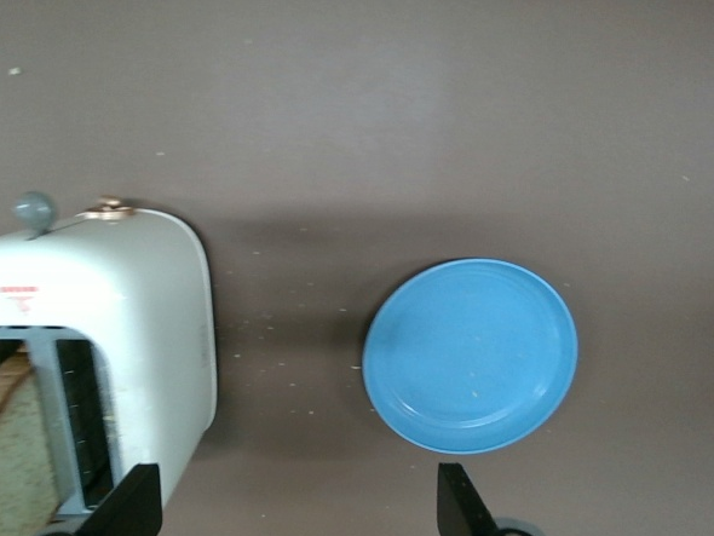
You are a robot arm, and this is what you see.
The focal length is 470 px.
For the fingers to line up with the bare blue plate near (x=471, y=358), the hand should shift six inches to the right.
To line up on the white toaster near (x=121, y=315), the camera view shows the gripper should go up.
To be in line with the white toaster near (x=121, y=315), the fingertips should slide five inches to the left.
The forward offset of the white toaster near (x=121, y=315) from the gripper's fingertips along the gripper's pointing direction is five inches.
The forward offset of the bare blue plate near (x=471, y=358) from the gripper's fingertips along the gripper's pointing direction is eleven inches.
